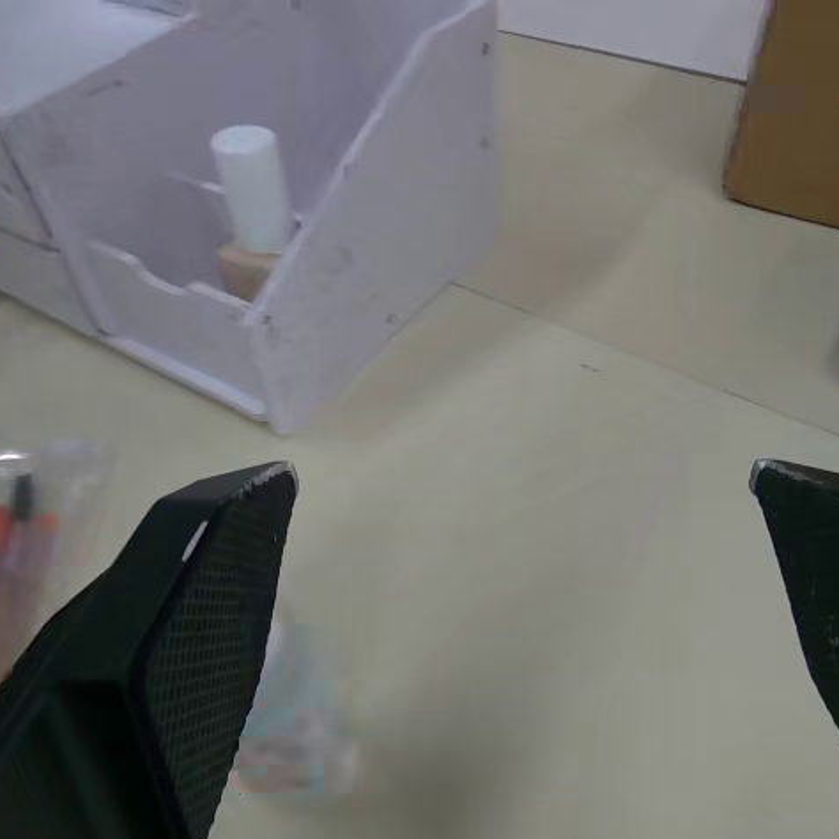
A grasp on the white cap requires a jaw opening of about 23 mm.
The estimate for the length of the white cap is 48 mm.
